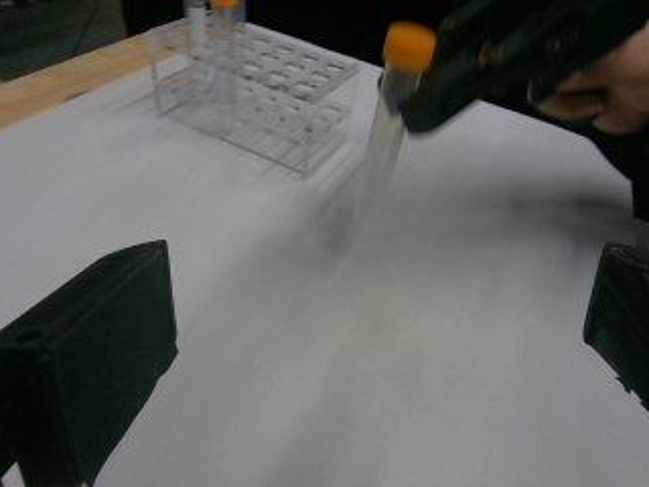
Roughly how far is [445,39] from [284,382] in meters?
0.195

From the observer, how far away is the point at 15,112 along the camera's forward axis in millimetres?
410

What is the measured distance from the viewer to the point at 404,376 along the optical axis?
0.247 meters

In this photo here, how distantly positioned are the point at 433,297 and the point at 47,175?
288 millimetres

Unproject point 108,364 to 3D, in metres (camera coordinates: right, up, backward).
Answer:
(-0.034, -0.019, -0.071)

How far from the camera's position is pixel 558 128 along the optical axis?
0.496m

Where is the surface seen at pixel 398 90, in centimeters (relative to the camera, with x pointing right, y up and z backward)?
(3.3, 6.9, -19.7)

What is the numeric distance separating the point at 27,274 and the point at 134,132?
0.529ft

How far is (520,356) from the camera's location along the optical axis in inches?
10.49

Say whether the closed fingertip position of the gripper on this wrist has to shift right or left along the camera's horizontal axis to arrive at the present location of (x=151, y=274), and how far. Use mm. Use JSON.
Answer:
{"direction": "left", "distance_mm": 45}

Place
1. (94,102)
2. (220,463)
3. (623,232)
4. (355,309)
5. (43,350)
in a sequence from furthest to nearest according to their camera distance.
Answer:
(94,102) → (623,232) → (355,309) → (220,463) → (43,350)

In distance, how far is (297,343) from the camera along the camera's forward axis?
9.97 inches

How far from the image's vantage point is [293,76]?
343 mm

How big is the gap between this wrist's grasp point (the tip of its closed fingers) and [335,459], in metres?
0.137

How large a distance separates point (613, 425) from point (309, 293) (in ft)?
0.625

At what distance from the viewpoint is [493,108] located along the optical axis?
1.668 ft

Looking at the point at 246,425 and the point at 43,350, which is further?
the point at 246,425

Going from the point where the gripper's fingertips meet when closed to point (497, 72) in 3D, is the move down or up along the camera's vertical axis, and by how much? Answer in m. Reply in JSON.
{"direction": "up", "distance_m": 0.082}

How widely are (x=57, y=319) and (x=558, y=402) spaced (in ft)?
0.867

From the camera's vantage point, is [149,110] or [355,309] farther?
[149,110]

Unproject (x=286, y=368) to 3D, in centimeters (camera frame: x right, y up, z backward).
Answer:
(-2.0, -6.8, -24.1)

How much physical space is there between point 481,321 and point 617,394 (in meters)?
0.087

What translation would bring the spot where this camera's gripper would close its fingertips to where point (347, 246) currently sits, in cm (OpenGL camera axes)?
(0.4, 0.6, -20.2)

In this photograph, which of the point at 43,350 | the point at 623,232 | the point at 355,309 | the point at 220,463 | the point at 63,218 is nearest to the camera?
the point at 43,350

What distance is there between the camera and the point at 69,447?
0.063 metres

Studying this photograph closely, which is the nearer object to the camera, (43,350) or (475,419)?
(43,350)

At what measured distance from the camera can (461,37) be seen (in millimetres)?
219
